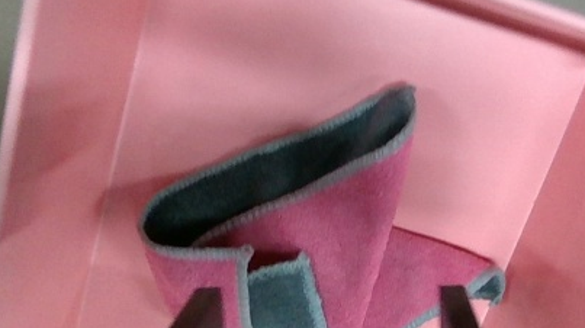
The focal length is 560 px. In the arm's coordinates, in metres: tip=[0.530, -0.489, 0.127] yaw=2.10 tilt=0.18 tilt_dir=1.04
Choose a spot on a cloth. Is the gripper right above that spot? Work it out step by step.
Cloth: at (337, 219)
Where the gripper would land: (322, 154)
Gap right in the image ≈ 0.005 m
Gap up in the image ≈ -0.026 m
Image right, in the arm's axes = (cos(yaw), sin(yaw)) = (cos(2.10), sin(2.10)) = (-0.505, 0.863)
Image up, in the arm's axes = (-sin(yaw), cos(yaw)) = (-0.863, -0.505)
Move = gap right × image right + gap up × image up = 0.005 × (-0.505, 0.863) + (-0.026) × (-0.863, -0.505) = (0.020, 0.017) m
Target = tip + move = (0.530, -0.489) + (0.020, 0.017) = (0.550, -0.472) m
Length of the move = √(0.020² + 0.017²) = 0.026 m
Lined up (within 0.02 m)? 0.026 ≥ 0.02, so no
